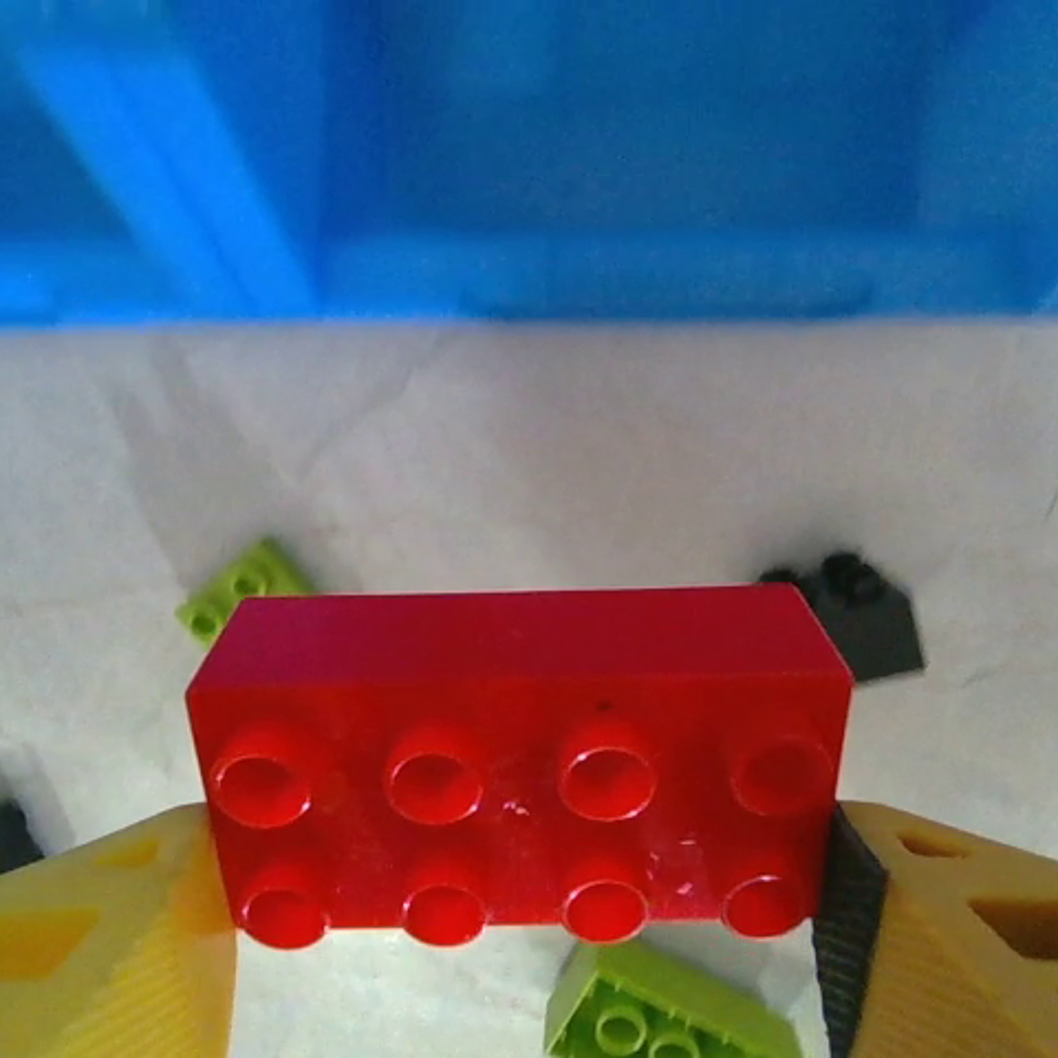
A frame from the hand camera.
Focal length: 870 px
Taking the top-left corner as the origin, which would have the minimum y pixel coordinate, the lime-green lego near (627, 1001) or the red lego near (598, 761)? the red lego
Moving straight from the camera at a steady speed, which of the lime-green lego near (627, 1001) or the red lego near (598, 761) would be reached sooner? the red lego
